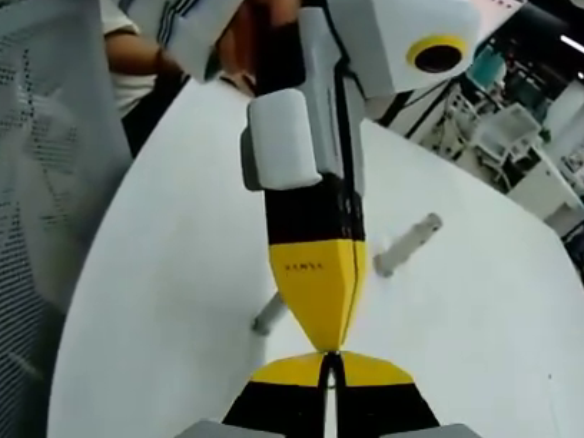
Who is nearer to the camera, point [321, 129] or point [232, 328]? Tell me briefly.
Closer: point [321, 129]
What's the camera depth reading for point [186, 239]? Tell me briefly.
Approximately 23.0 cm.
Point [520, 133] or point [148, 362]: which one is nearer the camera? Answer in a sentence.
Point [148, 362] is closest.
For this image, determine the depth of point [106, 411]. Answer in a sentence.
It's roughly 12.8 cm from the lens.
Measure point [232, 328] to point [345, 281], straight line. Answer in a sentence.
That's roughly 13.1 cm.
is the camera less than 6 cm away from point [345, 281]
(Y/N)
N
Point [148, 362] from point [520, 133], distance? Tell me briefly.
Close to 261.7 cm.
